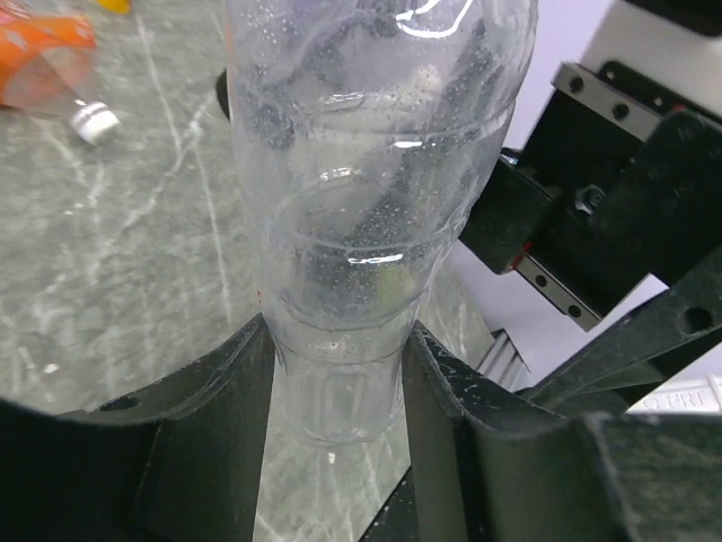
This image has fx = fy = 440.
When you look at this photo, can you tell me which of the two, the surface at (583, 351) or the surface at (448, 355), is positioned farther away from the camera that took it? Tell me briefly. Answer: the surface at (583, 351)
Say the depth of the surface at (681, 426). Tell me briefly. Answer: Approximately 3.3 centimeters.
please estimate depth for the surface at (38, 88)
Tell me briefly. Answer: Approximately 32.3 centimeters.
Estimate the extra distance from the camera to the surface at (169, 298) compared with the surface at (516, 421). Tell me briefly. Answer: 29.9 centimeters.
How far is the surface at (53, 291) from me, looking through this camera? Tell me briefly. Answer: Depth: 30.5 centimeters.
